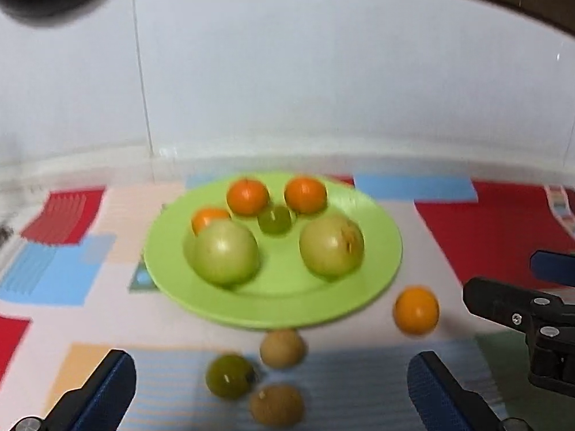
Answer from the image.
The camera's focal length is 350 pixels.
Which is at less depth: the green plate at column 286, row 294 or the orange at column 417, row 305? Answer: Should be the orange.
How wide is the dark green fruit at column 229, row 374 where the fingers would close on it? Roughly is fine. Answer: Looks like 0.03 m.
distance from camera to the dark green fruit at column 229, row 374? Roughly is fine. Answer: It's about 0.19 m away.
